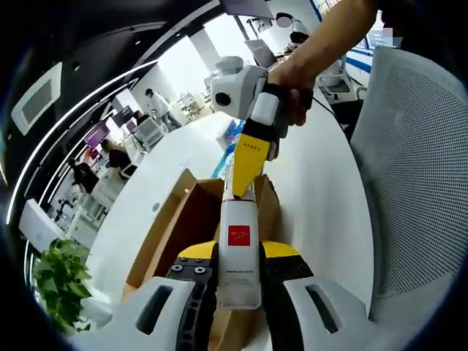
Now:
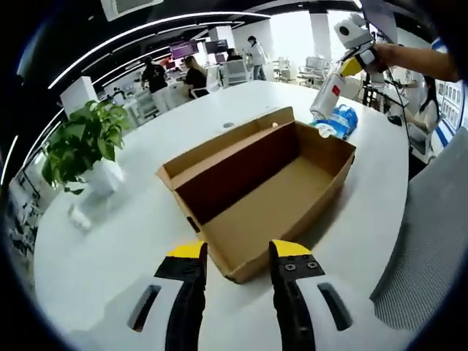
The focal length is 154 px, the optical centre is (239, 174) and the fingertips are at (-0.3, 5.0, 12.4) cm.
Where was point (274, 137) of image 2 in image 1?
[191, 202]
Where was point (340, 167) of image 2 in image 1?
[260, 196]
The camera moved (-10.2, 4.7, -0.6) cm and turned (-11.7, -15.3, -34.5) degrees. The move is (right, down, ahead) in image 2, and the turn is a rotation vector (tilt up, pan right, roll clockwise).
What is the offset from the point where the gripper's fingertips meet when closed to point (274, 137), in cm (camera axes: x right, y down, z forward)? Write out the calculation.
Match in image 1: (191, 202)
Lens distortion: too large to triangulate
Depth by eye: about 29.9 cm
Right of the camera: about 7.1 cm
Down from the camera: about -7.5 cm
Offset = (right, down, depth) - fingertips = (7.1, -7.5, 29.9) - (-0.3, 5.0, 12.4) = (7.4, -12.5, 17.5) cm
Would closing now pinch that exact spot? no
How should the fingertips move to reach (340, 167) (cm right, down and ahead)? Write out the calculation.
Match in image 1: (260, 196)
Lens distortion: too large to triangulate
Depth by eye: about 27.1 cm
Right of the camera: about 21.1 cm
Down from the camera: about -1.4 cm
Offset = (right, down, depth) - fingertips = (21.1, -1.4, 27.1) - (-0.3, 5.0, 12.4) = (21.4, -6.4, 14.7) cm
Would closing now pinch that exact spot? no
